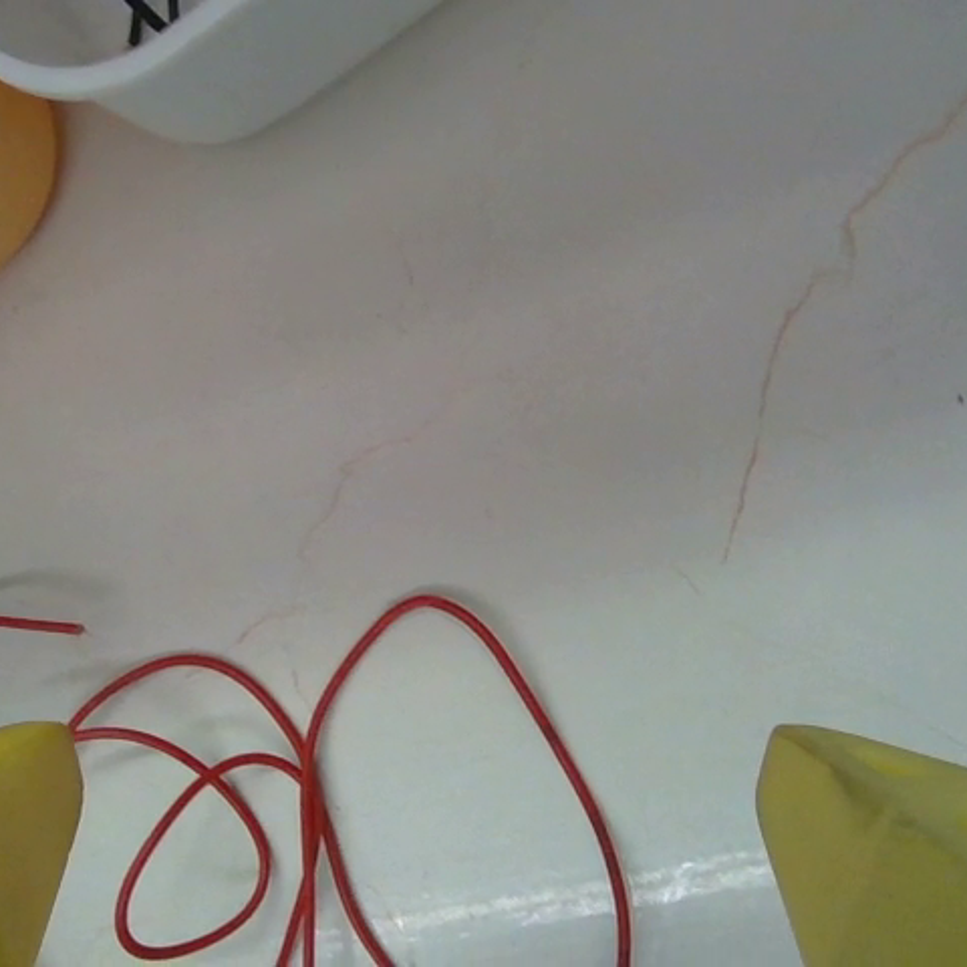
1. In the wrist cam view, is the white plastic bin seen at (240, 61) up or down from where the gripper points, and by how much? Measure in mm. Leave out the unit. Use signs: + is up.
78
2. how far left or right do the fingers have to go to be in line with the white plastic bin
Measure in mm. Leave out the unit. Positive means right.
-42
